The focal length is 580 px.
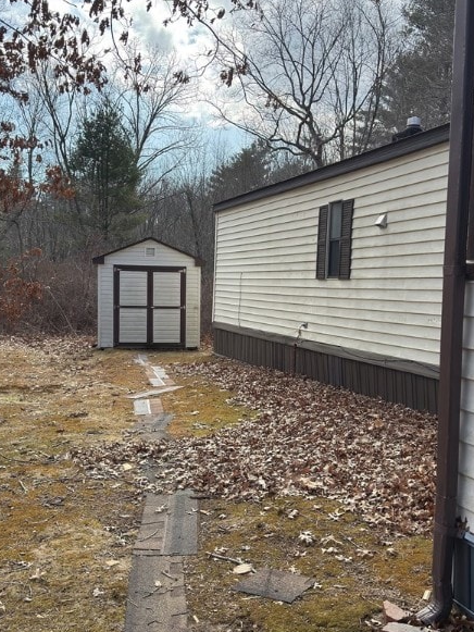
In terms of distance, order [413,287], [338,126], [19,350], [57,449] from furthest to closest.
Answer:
1. [338,126]
2. [19,350]
3. [413,287]
4. [57,449]

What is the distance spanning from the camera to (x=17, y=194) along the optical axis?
16.7 ft

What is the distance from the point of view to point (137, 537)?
4.17 m

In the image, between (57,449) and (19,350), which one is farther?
(19,350)

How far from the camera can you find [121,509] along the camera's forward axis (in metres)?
4.70

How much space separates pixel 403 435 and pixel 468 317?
3967 millimetres

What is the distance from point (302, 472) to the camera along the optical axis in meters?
5.44

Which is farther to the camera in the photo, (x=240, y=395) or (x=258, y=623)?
(x=240, y=395)

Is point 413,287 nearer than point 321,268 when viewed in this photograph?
Yes

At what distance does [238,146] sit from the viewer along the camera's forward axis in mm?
29528

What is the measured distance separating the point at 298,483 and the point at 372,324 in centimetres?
392

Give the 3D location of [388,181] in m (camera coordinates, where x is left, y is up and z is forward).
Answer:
(-2.12, 1.88, 8.20)

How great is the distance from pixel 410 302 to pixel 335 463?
297 cm

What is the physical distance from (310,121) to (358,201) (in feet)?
49.3

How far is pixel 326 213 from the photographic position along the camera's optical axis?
983cm

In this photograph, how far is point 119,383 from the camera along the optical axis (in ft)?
34.9

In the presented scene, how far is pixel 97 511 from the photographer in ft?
15.2

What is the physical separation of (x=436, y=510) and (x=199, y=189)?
2797cm

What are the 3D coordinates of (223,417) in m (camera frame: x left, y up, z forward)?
(0.18, -1.36, 7.83)

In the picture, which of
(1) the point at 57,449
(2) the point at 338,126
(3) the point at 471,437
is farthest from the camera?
(2) the point at 338,126

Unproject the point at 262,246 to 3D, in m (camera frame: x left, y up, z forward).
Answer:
(-0.53, 1.45, 12.22)

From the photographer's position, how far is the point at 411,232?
772cm

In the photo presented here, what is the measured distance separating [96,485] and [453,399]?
3.49 metres
